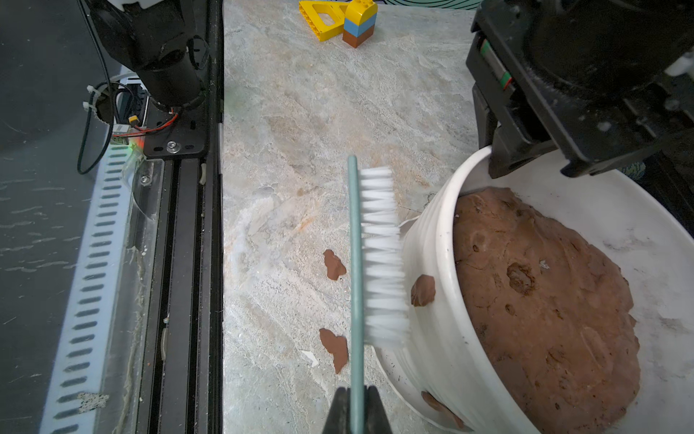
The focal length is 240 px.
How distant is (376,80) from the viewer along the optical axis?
14.31 inches

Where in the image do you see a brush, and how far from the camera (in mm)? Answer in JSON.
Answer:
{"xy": [380, 255], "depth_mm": 96}

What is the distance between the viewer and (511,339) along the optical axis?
147 millimetres

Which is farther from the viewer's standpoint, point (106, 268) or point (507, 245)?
point (106, 268)

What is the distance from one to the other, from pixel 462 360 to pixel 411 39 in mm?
435

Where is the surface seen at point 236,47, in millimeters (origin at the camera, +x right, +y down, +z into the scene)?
(-161, -222, 344)

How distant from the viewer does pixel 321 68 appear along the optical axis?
0.356 meters

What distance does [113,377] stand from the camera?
0.735ft

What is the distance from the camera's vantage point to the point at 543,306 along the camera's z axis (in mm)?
156

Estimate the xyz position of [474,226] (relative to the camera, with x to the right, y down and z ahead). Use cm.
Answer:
(8.6, 0.8, 17.0)

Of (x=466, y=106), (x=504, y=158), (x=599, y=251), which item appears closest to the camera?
(x=504, y=158)

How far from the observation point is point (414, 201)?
0.322 m

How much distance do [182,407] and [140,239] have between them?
0.161 m

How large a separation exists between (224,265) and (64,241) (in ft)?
0.516

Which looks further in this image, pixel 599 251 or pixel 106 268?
pixel 106 268

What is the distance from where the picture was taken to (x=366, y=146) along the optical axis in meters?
0.333

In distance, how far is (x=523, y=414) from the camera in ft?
0.308

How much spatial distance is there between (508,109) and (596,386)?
159mm
